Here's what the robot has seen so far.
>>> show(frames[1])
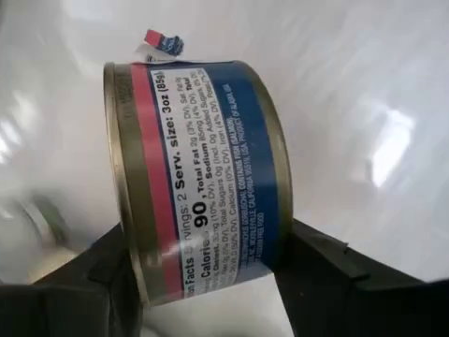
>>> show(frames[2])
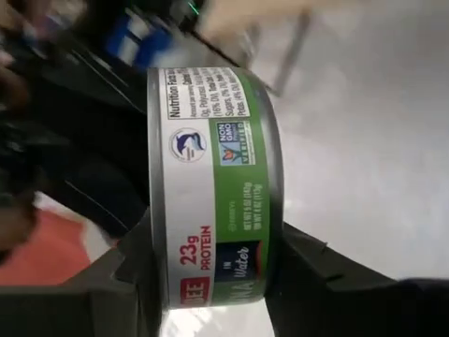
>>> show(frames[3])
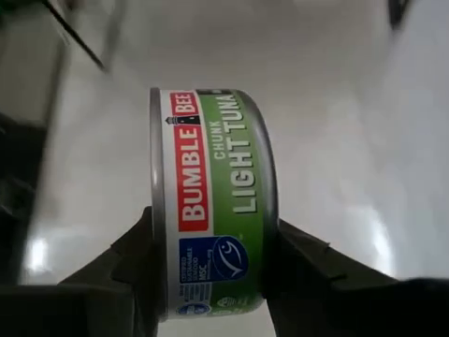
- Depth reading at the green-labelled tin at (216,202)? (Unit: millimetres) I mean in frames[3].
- 78mm
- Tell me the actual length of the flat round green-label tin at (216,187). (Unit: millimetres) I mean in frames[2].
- 72mm
